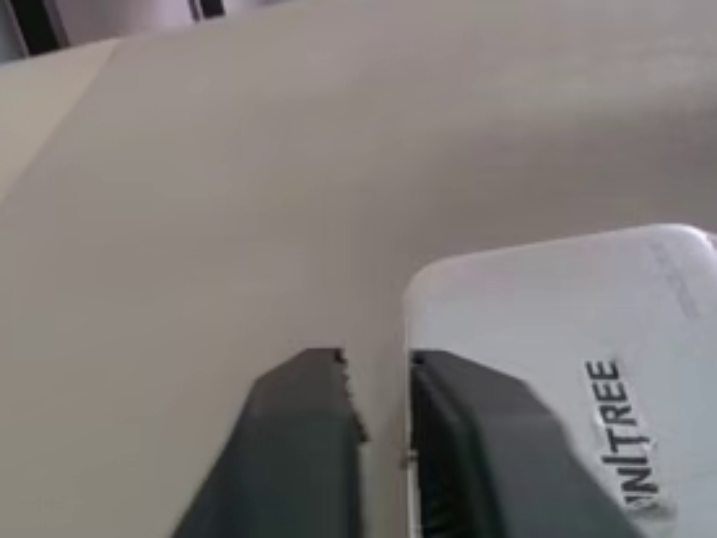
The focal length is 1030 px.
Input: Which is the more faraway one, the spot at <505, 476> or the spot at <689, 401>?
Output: spot at <689, 401>
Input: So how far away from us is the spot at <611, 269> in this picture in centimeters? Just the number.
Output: 24
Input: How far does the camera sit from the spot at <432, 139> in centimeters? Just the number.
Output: 43
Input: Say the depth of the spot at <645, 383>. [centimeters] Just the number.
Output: 20
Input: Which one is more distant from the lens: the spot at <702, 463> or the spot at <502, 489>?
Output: spot at <702, 463>
